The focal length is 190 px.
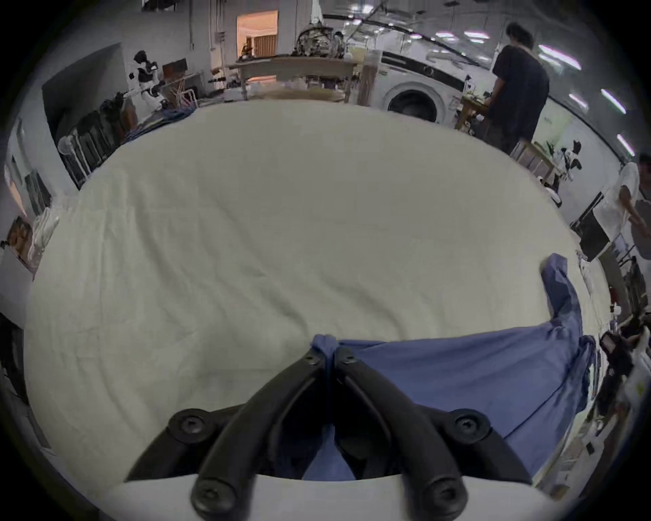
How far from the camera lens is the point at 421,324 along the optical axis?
16.8 cm

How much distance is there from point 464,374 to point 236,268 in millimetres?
238

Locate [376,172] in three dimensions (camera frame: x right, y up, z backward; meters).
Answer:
(0.082, 0.145, -0.286)

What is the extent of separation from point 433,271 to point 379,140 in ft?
1.06

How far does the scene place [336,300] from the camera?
0.563 feet

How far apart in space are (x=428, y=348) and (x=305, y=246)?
151mm

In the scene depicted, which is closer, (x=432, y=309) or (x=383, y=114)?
(x=432, y=309)

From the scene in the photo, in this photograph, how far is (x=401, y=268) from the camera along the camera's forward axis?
0.647 ft

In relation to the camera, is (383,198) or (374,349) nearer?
(374,349)

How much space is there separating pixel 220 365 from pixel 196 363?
23 millimetres

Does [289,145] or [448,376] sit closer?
[448,376]

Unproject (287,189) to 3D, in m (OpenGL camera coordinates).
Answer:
(-0.050, 0.093, -0.238)

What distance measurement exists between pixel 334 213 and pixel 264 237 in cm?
8.6

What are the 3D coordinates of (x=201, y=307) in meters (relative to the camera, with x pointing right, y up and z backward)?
(-0.112, -0.042, -0.148)

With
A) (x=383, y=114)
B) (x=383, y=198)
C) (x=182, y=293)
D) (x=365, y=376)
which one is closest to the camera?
(x=365, y=376)

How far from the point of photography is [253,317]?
15.3cm

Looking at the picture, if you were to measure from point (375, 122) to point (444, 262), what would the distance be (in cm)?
45.1

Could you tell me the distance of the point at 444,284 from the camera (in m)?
0.19

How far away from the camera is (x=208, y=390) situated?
0.11 metres

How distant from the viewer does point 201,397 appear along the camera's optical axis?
109mm

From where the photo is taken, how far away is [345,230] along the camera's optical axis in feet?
0.70

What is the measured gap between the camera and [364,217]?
8.97 inches

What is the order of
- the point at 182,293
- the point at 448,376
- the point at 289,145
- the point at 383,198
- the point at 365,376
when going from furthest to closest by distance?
the point at 289,145 → the point at 383,198 → the point at 182,293 → the point at 448,376 → the point at 365,376
